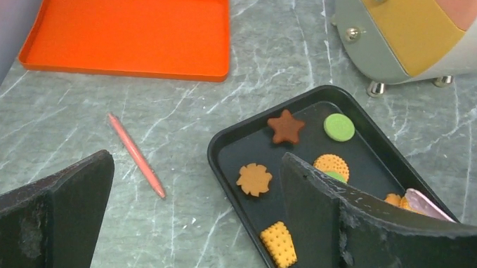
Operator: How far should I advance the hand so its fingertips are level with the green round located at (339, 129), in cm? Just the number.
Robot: 18.8
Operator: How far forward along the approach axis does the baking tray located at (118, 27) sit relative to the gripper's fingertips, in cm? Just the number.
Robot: 36.4
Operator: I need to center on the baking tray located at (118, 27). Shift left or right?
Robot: left
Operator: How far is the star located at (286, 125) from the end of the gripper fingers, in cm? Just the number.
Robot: 29.9
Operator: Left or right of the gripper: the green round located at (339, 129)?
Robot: right
